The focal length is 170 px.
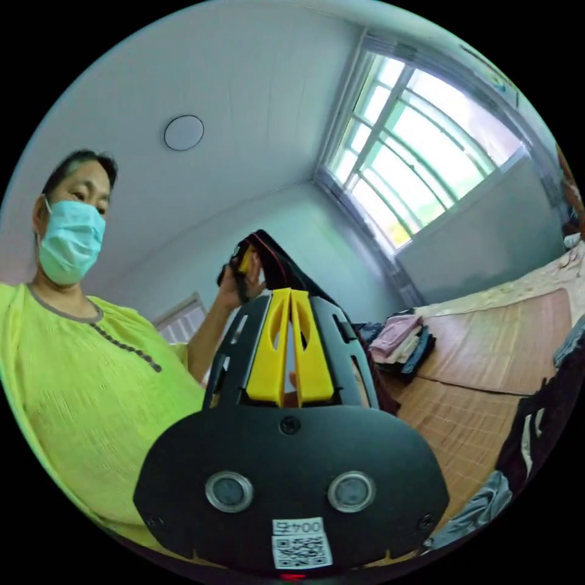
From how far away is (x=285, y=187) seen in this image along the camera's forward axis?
2437 mm

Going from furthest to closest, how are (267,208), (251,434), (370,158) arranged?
(267,208)
(370,158)
(251,434)

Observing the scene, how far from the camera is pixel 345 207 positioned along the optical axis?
89.05 inches

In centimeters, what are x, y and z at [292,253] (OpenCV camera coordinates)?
(-2.7, -56.0, 216.4)

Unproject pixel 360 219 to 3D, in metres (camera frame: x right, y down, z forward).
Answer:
(0.930, -1.078, 2.158)

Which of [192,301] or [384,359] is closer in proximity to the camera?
[384,359]

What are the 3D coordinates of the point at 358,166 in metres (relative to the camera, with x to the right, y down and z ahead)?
(0.842, -1.704, 1.759)

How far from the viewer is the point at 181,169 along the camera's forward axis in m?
1.203

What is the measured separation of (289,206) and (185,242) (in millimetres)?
1607

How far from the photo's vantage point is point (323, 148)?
188.7cm

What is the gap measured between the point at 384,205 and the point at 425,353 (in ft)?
6.234

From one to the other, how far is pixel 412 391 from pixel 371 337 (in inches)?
17.46

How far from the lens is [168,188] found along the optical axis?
4.293 feet

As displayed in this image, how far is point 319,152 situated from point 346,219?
43.62 inches

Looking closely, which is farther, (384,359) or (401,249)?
(401,249)

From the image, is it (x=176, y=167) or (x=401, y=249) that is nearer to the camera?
(x=176, y=167)

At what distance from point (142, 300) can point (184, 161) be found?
1.864m

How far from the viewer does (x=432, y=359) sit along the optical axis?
27.19 inches

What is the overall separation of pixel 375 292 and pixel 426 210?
4.021 ft

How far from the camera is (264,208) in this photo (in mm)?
2300

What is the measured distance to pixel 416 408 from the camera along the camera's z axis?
0.512 m

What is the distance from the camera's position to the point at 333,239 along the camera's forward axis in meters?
2.285

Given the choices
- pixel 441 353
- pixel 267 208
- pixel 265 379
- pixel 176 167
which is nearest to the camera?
pixel 265 379
